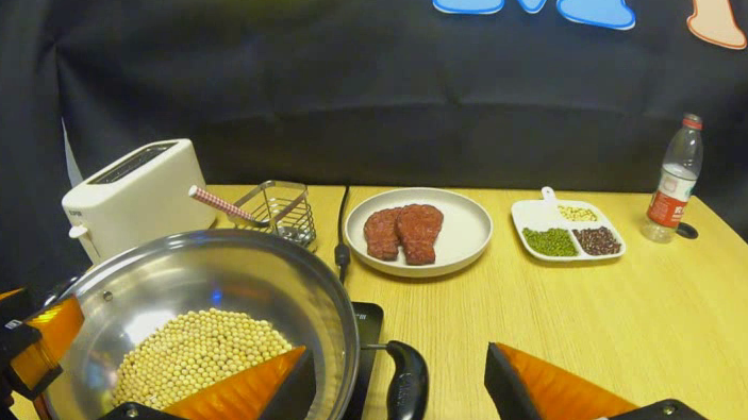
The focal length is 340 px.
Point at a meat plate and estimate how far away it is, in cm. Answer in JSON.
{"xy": [466, 228], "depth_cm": 50.0}
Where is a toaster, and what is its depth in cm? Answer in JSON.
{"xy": [131, 206], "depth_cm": 33.8}
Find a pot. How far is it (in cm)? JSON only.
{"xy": [230, 270], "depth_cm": 29.5}
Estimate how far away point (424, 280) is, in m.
0.415
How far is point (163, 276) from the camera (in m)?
0.283
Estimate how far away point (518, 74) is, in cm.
49.9
